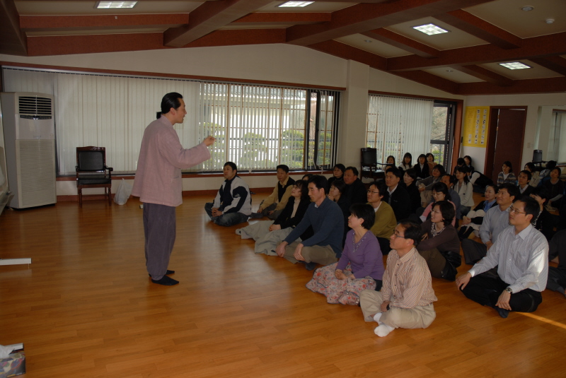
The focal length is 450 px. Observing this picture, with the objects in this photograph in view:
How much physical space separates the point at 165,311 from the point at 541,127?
10751 mm

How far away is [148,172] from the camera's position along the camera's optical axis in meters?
3.66

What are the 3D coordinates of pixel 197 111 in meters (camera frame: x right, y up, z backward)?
(-1.67, 1.51, -8.68)

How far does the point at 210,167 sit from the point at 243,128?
105cm

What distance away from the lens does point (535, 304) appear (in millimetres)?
3549

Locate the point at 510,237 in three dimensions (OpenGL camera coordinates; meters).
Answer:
(1.83, -0.39, -3.59)

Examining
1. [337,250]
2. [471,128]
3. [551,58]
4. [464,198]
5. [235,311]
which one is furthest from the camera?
[471,128]

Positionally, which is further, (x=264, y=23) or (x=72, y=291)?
(x=264, y=23)

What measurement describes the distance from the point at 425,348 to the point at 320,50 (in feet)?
25.4

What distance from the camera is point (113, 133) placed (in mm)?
7977

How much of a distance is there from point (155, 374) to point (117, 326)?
2.36 feet

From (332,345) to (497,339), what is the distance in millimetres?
1188

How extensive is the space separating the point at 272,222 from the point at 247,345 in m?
2.75

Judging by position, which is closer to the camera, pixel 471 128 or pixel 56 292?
pixel 56 292

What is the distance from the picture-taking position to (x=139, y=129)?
8.17 m

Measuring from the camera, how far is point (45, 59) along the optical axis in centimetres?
706

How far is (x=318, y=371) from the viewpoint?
8.63 ft

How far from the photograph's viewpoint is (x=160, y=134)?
3605 mm

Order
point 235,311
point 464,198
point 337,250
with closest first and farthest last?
point 235,311 < point 337,250 < point 464,198

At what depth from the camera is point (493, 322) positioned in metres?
3.41

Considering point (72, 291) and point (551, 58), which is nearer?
point (72, 291)

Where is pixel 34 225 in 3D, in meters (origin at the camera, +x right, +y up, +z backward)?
(-3.28, -0.49, -5.89)

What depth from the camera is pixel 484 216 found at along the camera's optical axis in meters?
5.00
